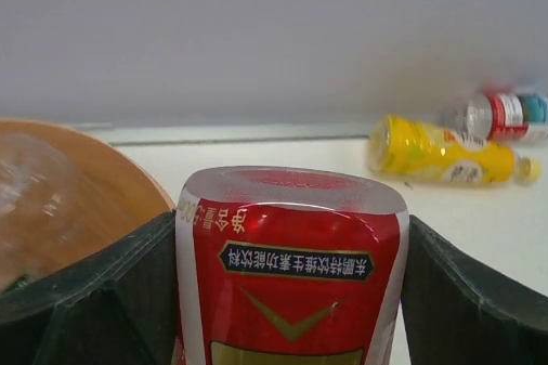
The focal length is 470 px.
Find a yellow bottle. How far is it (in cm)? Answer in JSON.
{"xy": [420, 151], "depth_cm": 54.1}
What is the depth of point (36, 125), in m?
0.283
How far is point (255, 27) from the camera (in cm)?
48.0
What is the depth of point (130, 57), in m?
0.491
